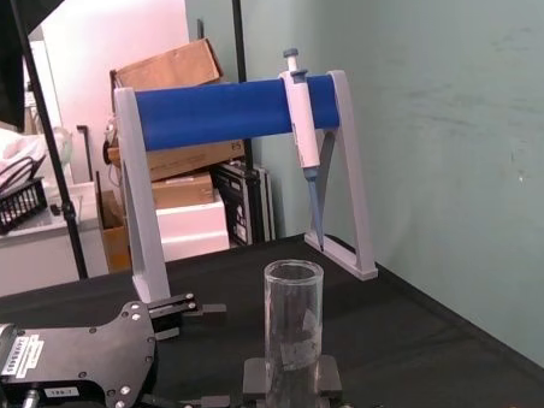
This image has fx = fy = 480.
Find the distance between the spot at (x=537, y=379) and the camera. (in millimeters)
441 mm
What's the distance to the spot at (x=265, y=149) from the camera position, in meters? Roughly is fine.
1.78 m
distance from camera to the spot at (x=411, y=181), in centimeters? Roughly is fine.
103 cm
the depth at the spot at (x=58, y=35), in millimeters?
2330 mm
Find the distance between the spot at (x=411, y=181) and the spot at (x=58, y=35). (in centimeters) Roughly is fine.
205 cm
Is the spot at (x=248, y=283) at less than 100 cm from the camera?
yes
